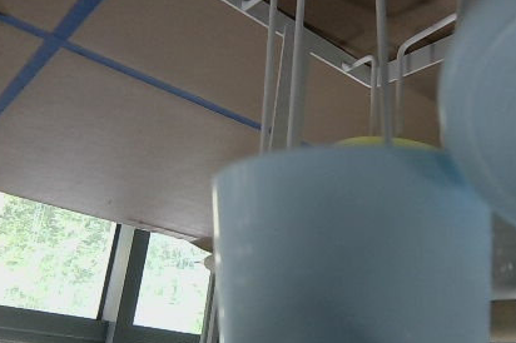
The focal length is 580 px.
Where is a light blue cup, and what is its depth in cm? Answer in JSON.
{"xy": [352, 250], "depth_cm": 10.3}
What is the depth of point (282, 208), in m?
0.107
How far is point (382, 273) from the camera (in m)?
0.103
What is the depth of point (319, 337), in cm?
10.2
